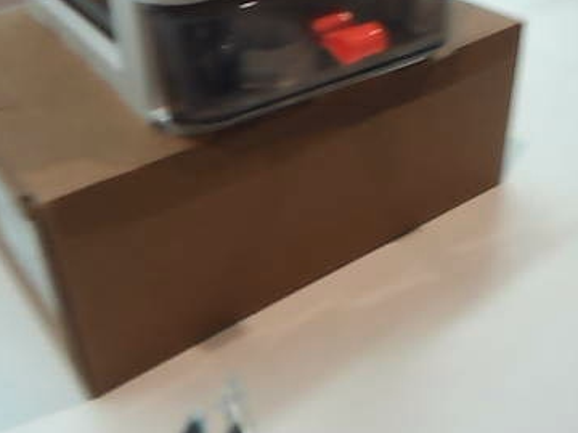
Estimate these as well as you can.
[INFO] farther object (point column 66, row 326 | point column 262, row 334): point column 262, row 334
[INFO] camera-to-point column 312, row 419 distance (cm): 27.2
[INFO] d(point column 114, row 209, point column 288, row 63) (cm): 8.0
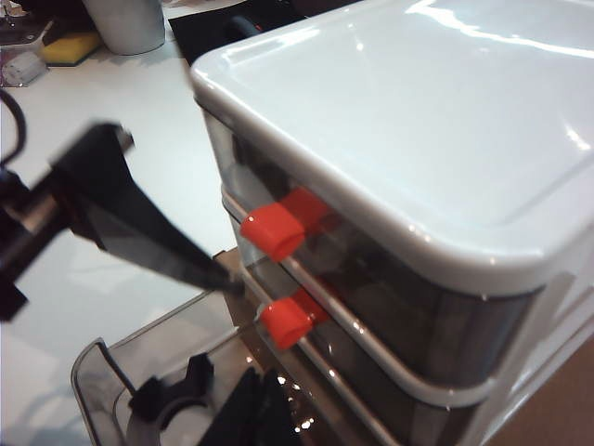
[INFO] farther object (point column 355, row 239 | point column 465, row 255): point column 355, row 239
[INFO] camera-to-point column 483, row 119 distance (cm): 11.0
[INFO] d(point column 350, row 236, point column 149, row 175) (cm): 47.5
